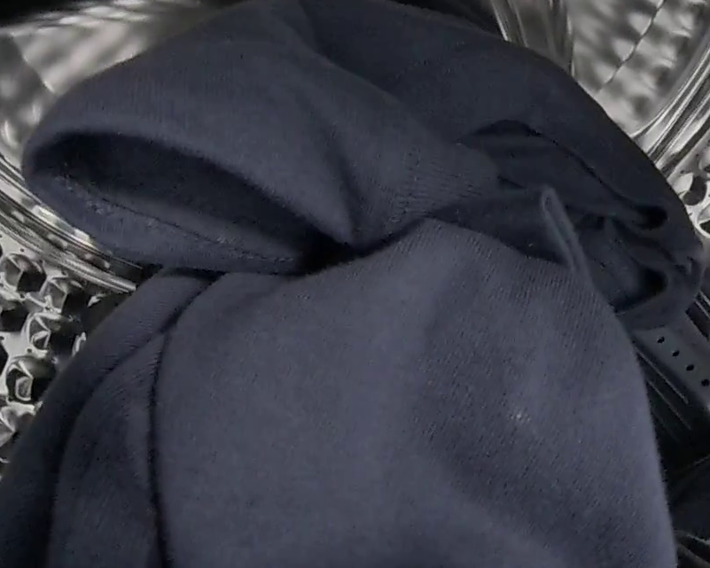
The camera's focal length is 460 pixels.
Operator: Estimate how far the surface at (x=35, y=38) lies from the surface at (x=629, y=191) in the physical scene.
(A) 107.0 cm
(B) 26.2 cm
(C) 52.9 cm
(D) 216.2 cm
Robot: B
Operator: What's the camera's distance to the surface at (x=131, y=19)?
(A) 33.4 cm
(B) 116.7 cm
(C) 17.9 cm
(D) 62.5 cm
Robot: C
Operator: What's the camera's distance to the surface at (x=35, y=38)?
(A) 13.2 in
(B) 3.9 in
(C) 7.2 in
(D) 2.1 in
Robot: C
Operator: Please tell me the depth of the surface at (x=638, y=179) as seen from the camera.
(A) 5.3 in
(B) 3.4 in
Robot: A
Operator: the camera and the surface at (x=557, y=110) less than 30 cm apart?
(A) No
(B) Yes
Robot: B
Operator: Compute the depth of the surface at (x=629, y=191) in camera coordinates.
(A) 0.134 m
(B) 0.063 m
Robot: A
